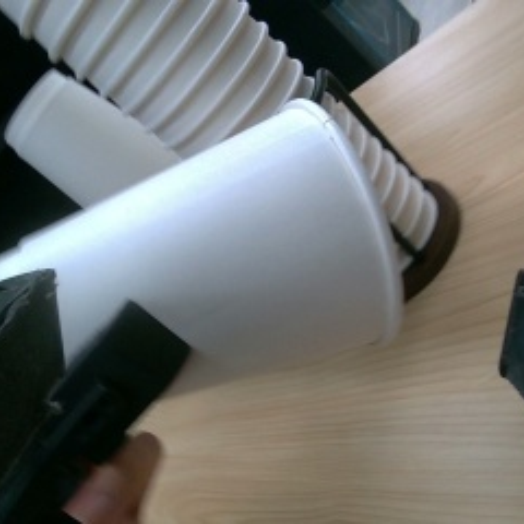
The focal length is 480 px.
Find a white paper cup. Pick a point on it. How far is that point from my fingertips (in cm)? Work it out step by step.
Where the fingertips would meet: pixel (278, 289), depth ≈ 11.2 cm
White paper cup: pixel (243, 245), depth ≈ 13.1 cm
Ahead = object depth - fingertip depth = 13.1 - 11.2 = 1.9 cm
Right of the fingertips ≈ -0.8 cm
Down from the fingertips ≈ -1.1 cm
Straight-line distance = √(ahead² + right² + down²) = √(1.9² + (-0.8)² + (-1.1)²) = 2.3 cm
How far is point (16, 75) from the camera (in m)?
1.218
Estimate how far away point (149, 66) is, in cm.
22.3
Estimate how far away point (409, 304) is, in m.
0.294
